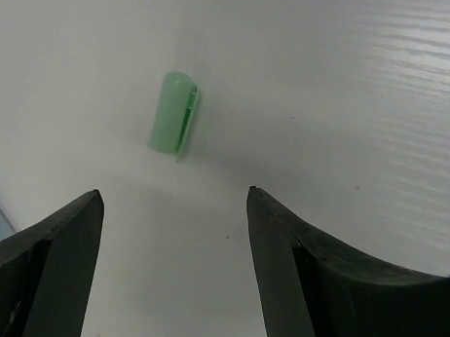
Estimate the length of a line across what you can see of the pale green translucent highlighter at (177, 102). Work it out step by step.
Physical size: about 4.3 cm
Edges: (165, 152), (184, 74)
Size in the image = sqrt((184 - 165)^2 + (152 - 74)^2) = 80 px
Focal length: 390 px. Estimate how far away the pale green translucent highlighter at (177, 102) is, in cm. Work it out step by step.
Distance from the camera = focal length * physical size / size in the image = 390 * 4.3 / 80 = 21.0 cm
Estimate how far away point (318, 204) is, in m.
0.182
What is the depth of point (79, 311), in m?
0.116
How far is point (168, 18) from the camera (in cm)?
20.6
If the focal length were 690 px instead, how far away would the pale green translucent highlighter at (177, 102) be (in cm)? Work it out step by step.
Distance from the camera = focal length * physical size / size in the image = 690 * 4.3 / 80 = 37.1 cm
